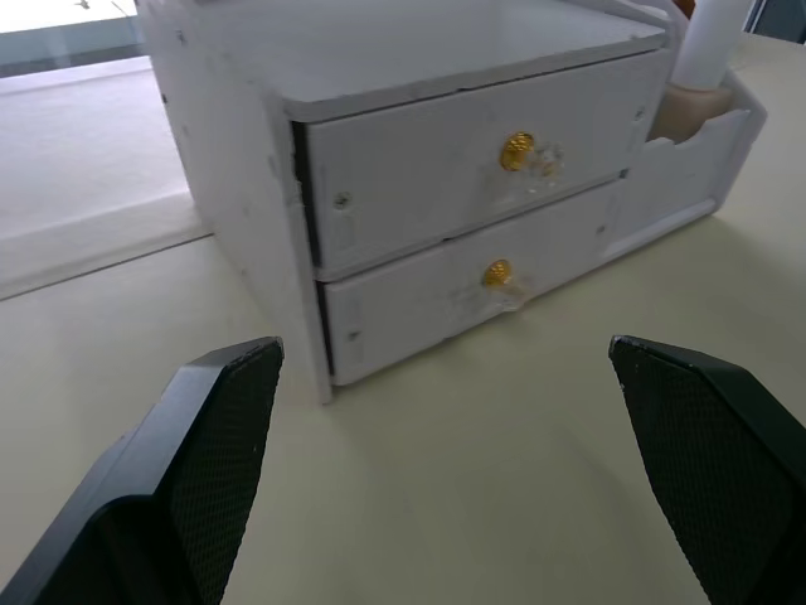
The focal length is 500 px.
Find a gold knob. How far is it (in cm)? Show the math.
Position in the image: (519, 145)
Edges: (506, 169), (527, 133)
Span in the image = √((527 - 506)² + (169 - 133)²) = 42 px
Actual span ≈ 1.4 cm
Depth = focal length × actual span / span in the image = 500 × 1.4 / 42 = 16.7 cm
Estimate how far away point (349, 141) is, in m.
0.14
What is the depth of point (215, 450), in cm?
6.8
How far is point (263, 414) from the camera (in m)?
0.09
